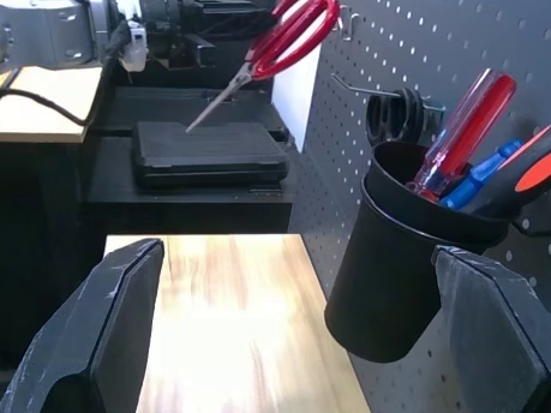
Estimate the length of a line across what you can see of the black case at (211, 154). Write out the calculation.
Physical span ≈ 33.6 cm
Endpoints: (133, 154), (285, 154)
Span in pixels = 285 - 133 = 152 px
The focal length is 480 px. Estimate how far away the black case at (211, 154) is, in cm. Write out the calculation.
Depth = focal length × physical span / span in pixels = 480 × 33.6 / 152 = 106.1 cm
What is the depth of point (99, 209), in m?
0.956
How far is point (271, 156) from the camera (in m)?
1.079
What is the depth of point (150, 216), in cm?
99.4
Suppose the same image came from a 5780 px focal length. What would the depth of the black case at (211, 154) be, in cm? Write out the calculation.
Depth = focal length × physical span / span in pixels = 5780 × 33.6 / 152 = 1277.7 cm
